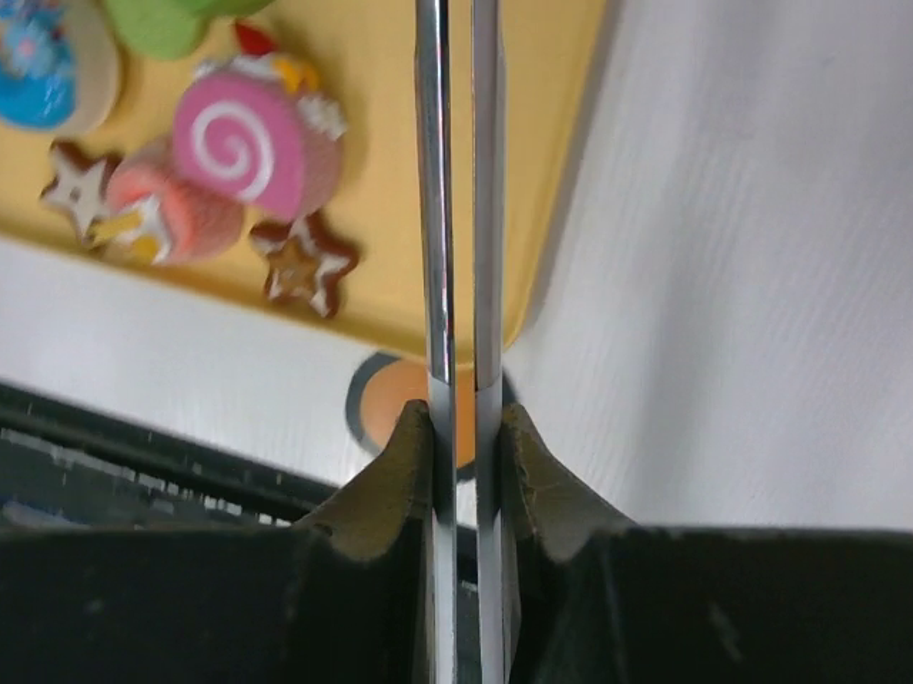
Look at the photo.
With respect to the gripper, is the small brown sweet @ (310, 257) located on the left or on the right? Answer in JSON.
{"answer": "left"}

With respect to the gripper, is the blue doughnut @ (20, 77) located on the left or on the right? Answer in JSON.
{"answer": "left"}

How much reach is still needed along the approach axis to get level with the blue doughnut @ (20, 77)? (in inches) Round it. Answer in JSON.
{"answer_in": 6}

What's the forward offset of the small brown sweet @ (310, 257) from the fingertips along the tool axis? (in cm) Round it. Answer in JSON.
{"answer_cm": 12}

